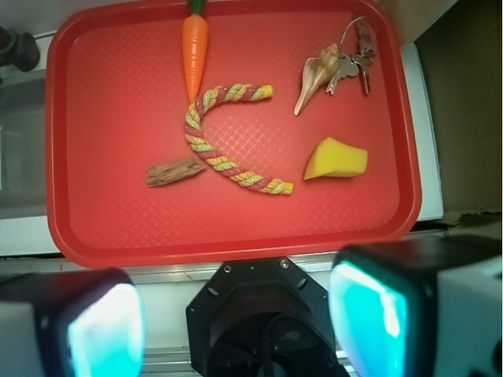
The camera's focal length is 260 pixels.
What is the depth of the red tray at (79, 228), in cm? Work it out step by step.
Physical span ≈ 40.1 cm
Edges: (46, 140), (409, 114)
Apparent span = √((409 - 46)² + (140 - 114)²) = 364 px
Depth = focal length × physical span / apparent span = 260 × 40.1 / 364 = 28.6 cm
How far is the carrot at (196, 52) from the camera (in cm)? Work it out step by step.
Physical span ≈ 2.6 cm
Edges: (182, 52), (206, 52)
Apparent span = 206 - 182 = 24 px
Depth = focal length × physical span / apparent span = 260 × 2.6 / 24 = 28.2 cm
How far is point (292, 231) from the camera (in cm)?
27.7
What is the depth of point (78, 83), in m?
0.286
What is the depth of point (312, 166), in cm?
26.7
